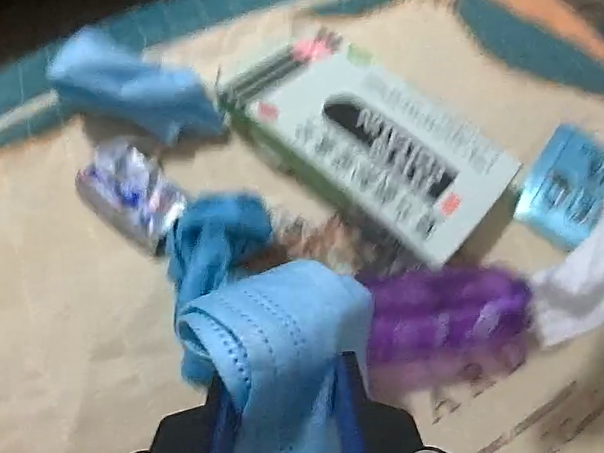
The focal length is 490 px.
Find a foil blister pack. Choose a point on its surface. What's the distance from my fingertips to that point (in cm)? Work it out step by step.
Where the fingertips would meet: pixel (288, 379), depth ≈ 13.1 cm
Foil blister pack: pixel (131, 195), depth ≈ 19.6 cm
Forward = object depth − fingertip depth = 19.6 − 13.1 = 6.5 cm
Right of the fingertips ≈ -6.6 cm
Down from the fingertips ≈ -5.9 cm
Distance = √(forward² + right² + down²) = √(6.5² + (-6.6)² + (-5.9)²) = 11.0 cm
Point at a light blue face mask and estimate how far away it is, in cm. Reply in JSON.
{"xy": [281, 348], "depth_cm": 11.0}
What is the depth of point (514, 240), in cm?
19.6
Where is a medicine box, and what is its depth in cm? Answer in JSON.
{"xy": [383, 152], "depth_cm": 19.1}
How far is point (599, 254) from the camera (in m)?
0.11
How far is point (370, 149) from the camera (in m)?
0.19
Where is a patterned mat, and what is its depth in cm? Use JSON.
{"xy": [37, 364], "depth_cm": 17.4}
